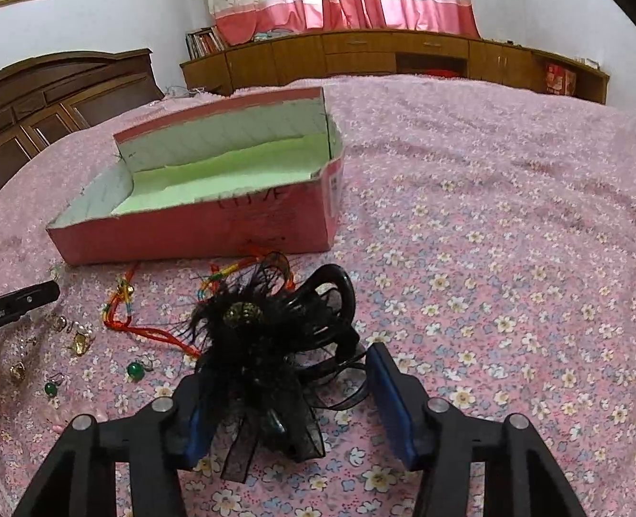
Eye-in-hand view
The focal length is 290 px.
Of the point at [307, 412] and the flowered pink bedspread located at [512, 278], which one is farther from the camera? the flowered pink bedspread located at [512, 278]
If you stretched a string from the point at [412, 426] straight to the point at [548, 289], how long would it be? ~13.1 cm
